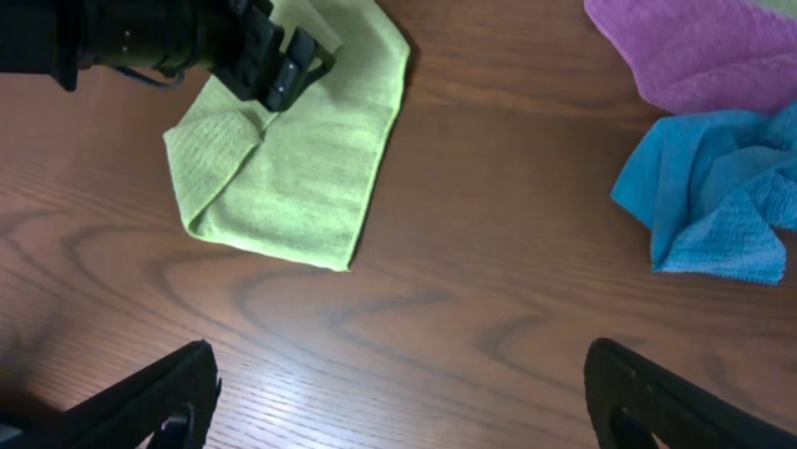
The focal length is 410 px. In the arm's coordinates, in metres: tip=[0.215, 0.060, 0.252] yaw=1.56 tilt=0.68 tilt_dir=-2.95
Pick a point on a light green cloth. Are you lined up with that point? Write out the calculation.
Light green cloth: pixel (275, 172)
Where the gripper would land if lowered vertically: (444, 334)
Offset right in the picture ≈ -0.164 m
Offset up in the picture ≈ 0.155 m
Picture right, in the arm's axes = (cos(yaw), sin(yaw)) = (cos(1.56), sin(1.56)) = (0.011, 1.000)
Picture up, in the arm's axes = (-sin(yaw), cos(yaw)) = (-1.000, 0.011)
Move = offset right * picture right + offset up * picture up = -0.164 * (0.011, 1.000) + 0.155 * (-1.000, 0.011) = (-0.157, -0.162) m
Target = tip + move = (0.215, 0.060) + (-0.157, -0.162) = (0.058, -0.102) m
Length of the move = sqrt((-0.157)^2 + (-0.162)^2) = 0.226 m
Lined up (within 0.02 m)? 0.226 >= 0.02, so no
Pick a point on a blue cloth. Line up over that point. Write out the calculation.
Blue cloth: pixel (706, 186)
Where the gripper would land if lowered vertically: (444, 334)
Offset right in the picture ≈ 0.194 m
Offset up in the picture ≈ 0.106 m
Picture right, in the arm's axes = (cos(yaw), sin(yaw)) = (cos(1.56), sin(1.56)) = (0.011, 1.000)
Picture up, in the arm's axes = (-sin(yaw), cos(yaw)) = (-1.000, 0.011)
Move = offset right * picture right + offset up * picture up = 0.194 * (0.011, 1.000) + 0.106 * (-1.000, 0.011) = (-0.104, 0.195) m
Target = tip + move = (0.215, 0.060) + (-0.104, 0.195) = (0.111, 0.255) m
Length of the move = sqrt((-0.104)^2 + 0.195^2) = 0.221 m
Lined up already (within 0.02 m)? 0.221 >= 0.02, so no
